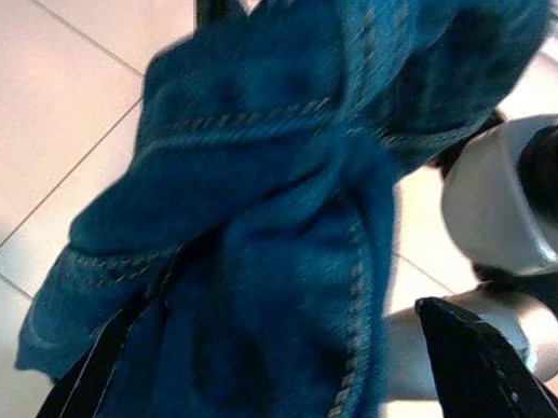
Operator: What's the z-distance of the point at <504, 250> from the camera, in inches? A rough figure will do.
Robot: 11 in
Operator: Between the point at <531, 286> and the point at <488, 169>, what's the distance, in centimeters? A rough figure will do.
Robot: 10 cm
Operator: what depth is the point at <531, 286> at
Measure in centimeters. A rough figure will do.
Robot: 31 cm
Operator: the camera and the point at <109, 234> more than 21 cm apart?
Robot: no
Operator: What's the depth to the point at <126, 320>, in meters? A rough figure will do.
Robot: 0.09 m
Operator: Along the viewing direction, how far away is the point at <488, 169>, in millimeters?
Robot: 270 mm
